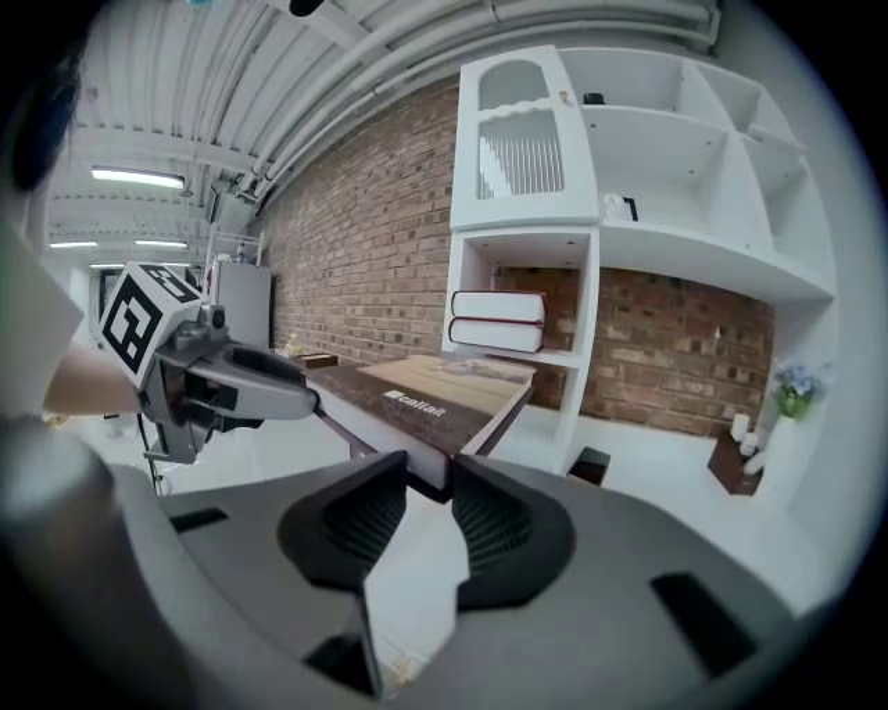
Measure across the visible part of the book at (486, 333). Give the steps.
True size ~ 17.6 cm
Opposite edges: (448, 331), (541, 337)
Apparent size = sqrt((541 - 448)**2 + (337 - 331)**2) = 93 px
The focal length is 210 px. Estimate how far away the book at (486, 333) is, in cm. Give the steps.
Depth = focal length * true size / apparent size = 210 * 17.6 / 93 = 39.7 cm
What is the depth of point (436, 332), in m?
0.832
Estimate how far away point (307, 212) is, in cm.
135.8
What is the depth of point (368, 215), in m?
0.989
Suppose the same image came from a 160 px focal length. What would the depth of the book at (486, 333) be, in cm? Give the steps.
Depth = focal length * true size / apparent size = 160 * 17.6 / 93 = 30.3 cm
